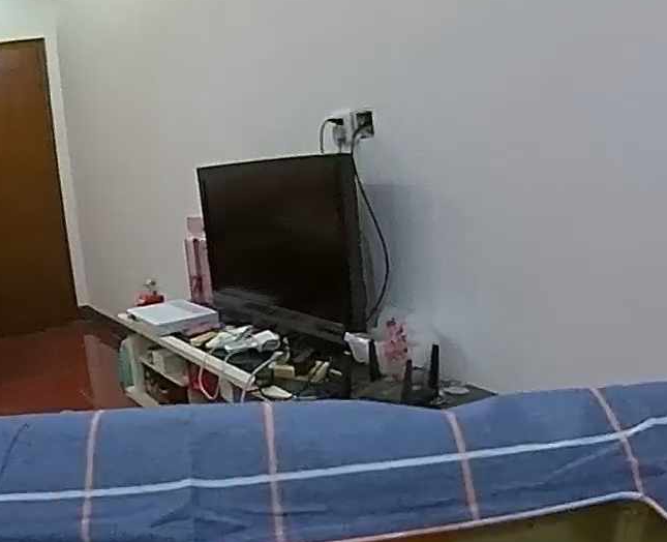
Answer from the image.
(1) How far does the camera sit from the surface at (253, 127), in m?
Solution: 2.134
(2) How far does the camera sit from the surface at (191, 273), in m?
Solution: 2.392
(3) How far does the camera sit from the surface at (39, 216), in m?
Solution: 4.020
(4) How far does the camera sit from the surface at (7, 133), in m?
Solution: 3.846
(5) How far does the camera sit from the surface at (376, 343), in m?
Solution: 1.486
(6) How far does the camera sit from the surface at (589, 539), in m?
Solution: 0.249
